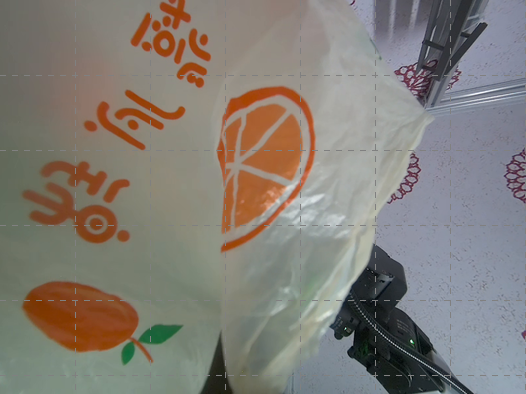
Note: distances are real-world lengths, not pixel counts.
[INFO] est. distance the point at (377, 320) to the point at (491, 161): 65 centimeters
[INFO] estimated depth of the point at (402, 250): 70 centimeters
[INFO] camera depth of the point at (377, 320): 27 centimeters
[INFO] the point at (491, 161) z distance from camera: 65 centimeters
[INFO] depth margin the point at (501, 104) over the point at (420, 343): 37 centimeters
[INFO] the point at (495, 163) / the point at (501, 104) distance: 16 centimeters
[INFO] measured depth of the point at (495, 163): 65 centimeters
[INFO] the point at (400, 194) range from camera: 73 centimeters
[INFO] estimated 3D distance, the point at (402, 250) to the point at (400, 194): 16 centimeters
